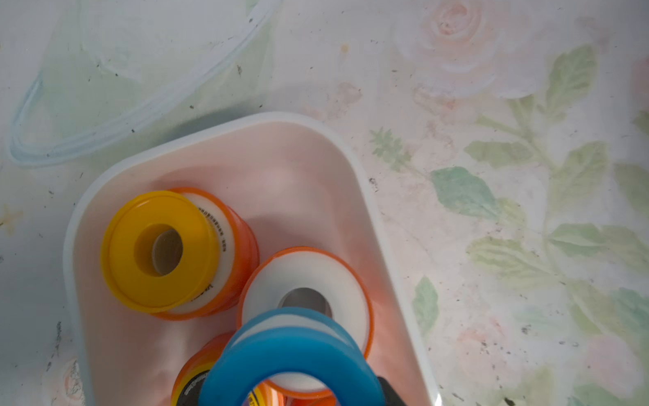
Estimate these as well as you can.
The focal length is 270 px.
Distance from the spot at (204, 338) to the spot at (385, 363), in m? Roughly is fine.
0.13
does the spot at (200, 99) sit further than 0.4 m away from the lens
No
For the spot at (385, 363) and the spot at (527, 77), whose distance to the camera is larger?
spot at (527, 77)
